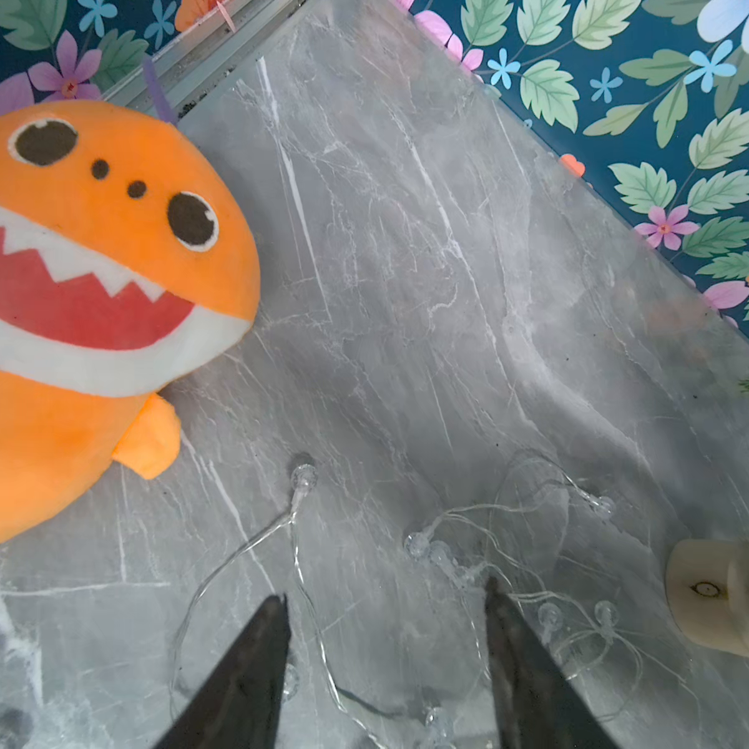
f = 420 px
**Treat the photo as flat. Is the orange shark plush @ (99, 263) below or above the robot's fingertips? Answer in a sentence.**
In the photo, the orange shark plush @ (99, 263) is above the robot's fingertips.

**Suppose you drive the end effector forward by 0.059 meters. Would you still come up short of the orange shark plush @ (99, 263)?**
yep

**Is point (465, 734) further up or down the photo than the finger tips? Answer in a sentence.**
Point (465, 734) is further down in the photo.

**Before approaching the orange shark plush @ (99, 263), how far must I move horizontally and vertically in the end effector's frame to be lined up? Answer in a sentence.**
The alignment correction needed for the orange shark plush @ (99, 263) in the gripper's own frame is 4.3 inches to the left and 2.1 inches up.

